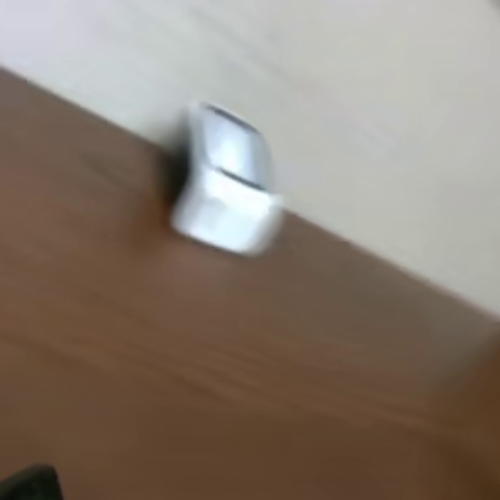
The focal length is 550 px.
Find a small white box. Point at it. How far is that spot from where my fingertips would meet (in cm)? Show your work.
Where the fingertips would meet: pixel (320, 496), depth ≈ 9.5 cm
Small white box: pixel (227, 212), depth ≈ 48.8 cm
Ahead = object depth − fingertip depth = 48.8 − 9.5 = 39.3 cm
Right of the fingertips ≈ -8.7 cm
Down from the fingertips ≈ -11.6 cm
Straight-line distance = √(ahead² + right² + down²) = √(39.3² + (-8.7)² + (-11.6)²) = 41.9 cm
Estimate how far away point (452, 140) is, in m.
0.73
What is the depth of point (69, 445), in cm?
27.3
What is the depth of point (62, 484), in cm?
25.6
